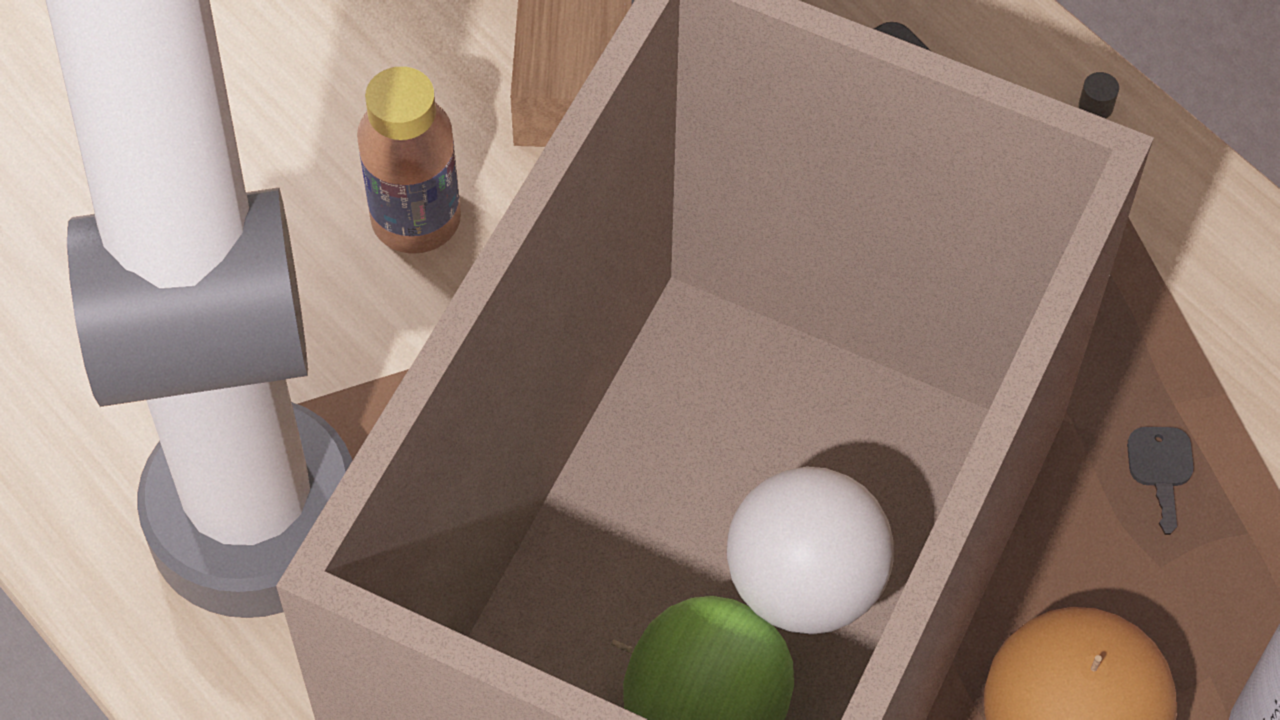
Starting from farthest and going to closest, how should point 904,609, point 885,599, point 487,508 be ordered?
point 885,599, point 487,508, point 904,609

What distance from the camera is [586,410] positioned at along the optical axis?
1.101m

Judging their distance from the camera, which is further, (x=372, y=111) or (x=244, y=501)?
(x=372, y=111)

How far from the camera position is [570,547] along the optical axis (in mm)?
1084

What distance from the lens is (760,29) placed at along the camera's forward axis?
965 millimetres

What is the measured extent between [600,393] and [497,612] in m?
0.111

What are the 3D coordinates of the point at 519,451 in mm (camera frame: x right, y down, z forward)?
(-49, 37, 1020)

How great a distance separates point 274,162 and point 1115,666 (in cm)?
46.5

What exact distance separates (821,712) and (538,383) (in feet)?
0.607

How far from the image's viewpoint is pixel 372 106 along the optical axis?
1088 millimetres

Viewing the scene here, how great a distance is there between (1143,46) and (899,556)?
1397mm

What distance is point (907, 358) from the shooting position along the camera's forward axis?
111.5cm

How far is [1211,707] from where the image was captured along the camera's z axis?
1053 millimetres

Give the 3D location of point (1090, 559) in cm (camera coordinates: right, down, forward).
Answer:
(19.5, 8.6, 108.6)

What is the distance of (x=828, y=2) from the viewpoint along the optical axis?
1.238 meters

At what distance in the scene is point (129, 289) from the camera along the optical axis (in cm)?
89.0

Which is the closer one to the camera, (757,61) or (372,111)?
(757,61)
